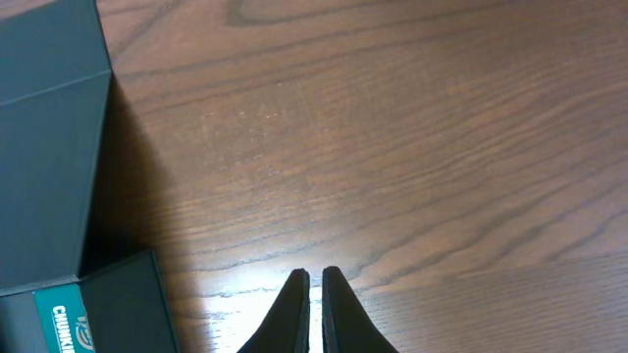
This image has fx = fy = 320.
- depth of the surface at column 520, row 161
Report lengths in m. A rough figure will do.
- About 0.25m
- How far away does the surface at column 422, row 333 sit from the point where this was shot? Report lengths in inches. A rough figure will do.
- About 10in
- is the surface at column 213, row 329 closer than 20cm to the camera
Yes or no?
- No
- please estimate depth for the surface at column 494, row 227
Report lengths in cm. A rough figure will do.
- About 25cm
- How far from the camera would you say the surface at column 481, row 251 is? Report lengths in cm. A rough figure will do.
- About 25cm
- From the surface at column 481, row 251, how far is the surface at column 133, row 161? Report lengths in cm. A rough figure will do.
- About 31cm
